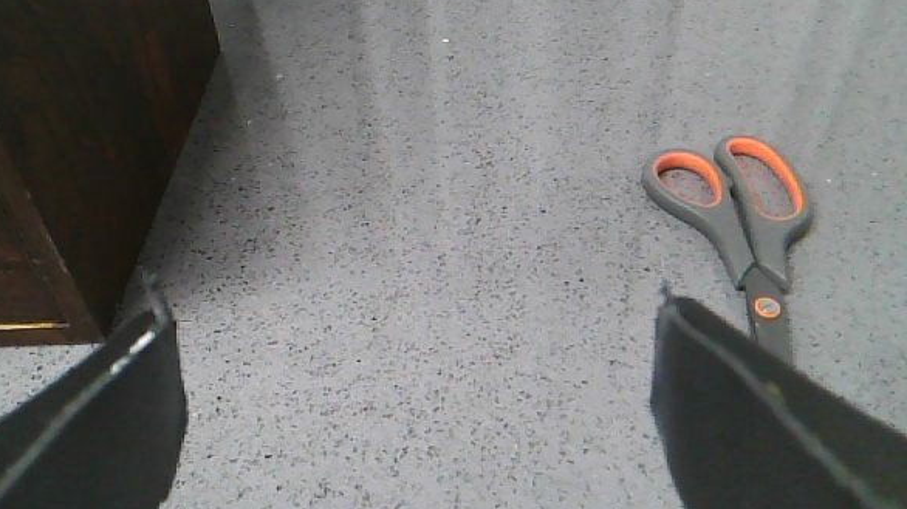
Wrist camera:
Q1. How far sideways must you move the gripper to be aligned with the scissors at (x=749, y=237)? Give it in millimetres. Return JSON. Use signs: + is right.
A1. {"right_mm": 162}

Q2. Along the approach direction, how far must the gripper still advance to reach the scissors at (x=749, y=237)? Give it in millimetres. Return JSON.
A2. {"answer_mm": 226}

